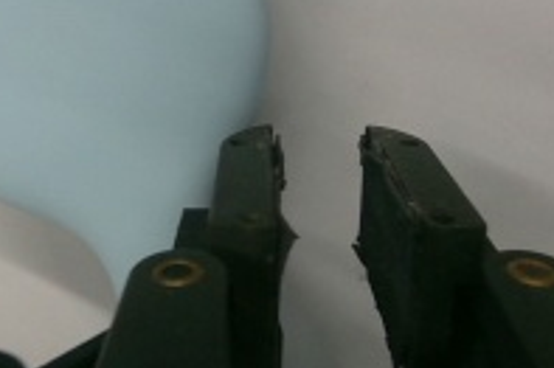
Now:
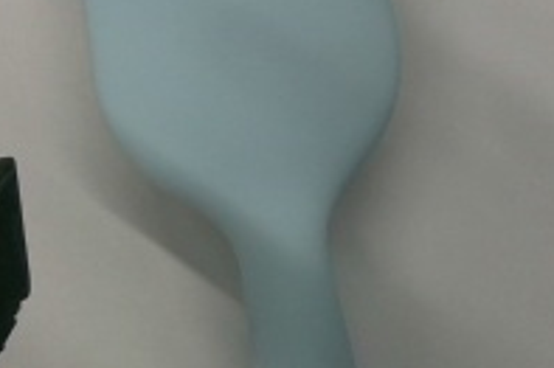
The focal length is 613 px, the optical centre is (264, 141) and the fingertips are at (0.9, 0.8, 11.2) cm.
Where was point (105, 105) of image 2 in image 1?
out of view
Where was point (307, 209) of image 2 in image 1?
[169, 193]
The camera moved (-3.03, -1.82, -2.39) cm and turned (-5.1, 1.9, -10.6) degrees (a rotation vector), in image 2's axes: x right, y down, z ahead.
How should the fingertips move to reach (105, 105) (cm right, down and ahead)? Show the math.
Match in image 1: out of view, so can't triangulate
Estimated depth ~ 13.5 cm
Right of the camera = (x - centre x) * depth / focal length = (105 - 264) * 13.5 / 613 = -3.5 cm
Down from the camera = (y - centre y) * depth / focal length = (105 - 141) * 13.5 / 613 = -0.8 cm
From the fingertips = (right, down, depth) - fingertips = (-3.5, -0.8, 13.5) - (0.9, 0.8, 11.2) = (-4.4, -1.6, 2.3) cm
Would closing now pinch that exact spot? no
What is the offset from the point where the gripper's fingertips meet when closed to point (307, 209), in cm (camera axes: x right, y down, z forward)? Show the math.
Match in image 1: (169, 193)
Lens distortion: small
With the camera's turn undone = (169, 193) rotated by (5.1, -1.9, 10.6) degrees = (145, 118)
Shift in x = 145 - 307 = -162 px
Pixels from centre = 145 - 264 = -119 px
Depth = (focal length * move right - pixels from centre * move ahead) / shift = (613 * (-3.03) - (-119) * (-2.39)) / (-162) = (-1857.39 - 284.41) / (-162) = -2141.8 / (-162) = 13.2 cm
Right of the camera = (x - centre x) * depth / focal length = (307 - 264) * 13.2 / 613 = 0.9 cm
Down from the camera = (y - centre y) * depth / focal length = (209 - 141) * 13.2 / 613 = 1.5 cm
From the fingertips = (right, down, depth) - fingertips = (0.9, 1.5, 13.2) - (0.9, 0.8, 11.2) = (0.0, 0.7, 2.0) cm
Would closing now pinch that exact spot? no
